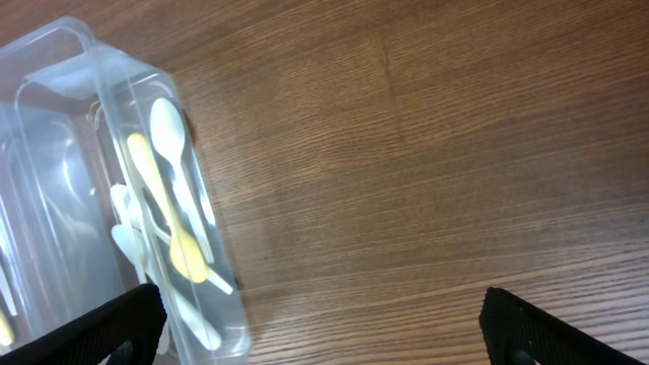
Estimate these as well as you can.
<question>In the direction the gripper is pointing, how far off is the yellow spoon located at (186, 251) in cm? Number only.</question>
<answer>19.3</answer>
<question>How much left-right adjustment before the fingers are lined up with the yellow spoon located at (186, 251) in cm?</question>
<answer>left: 13.5</answer>
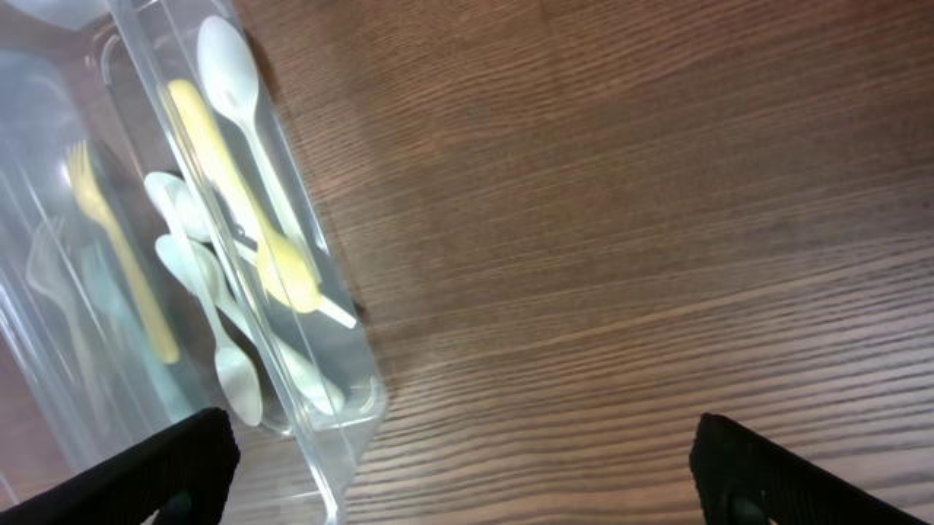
<question>In the direction the gripper is pointing, how far off is the yellow spoon located at (278, 253) in cm? Number only.</question>
<answer>18.9</answer>
<question>How much left-right adjustment before the fingers are lined up with the yellow spoon located at (278, 253) in cm?</question>
<answer>left: 11.3</answer>
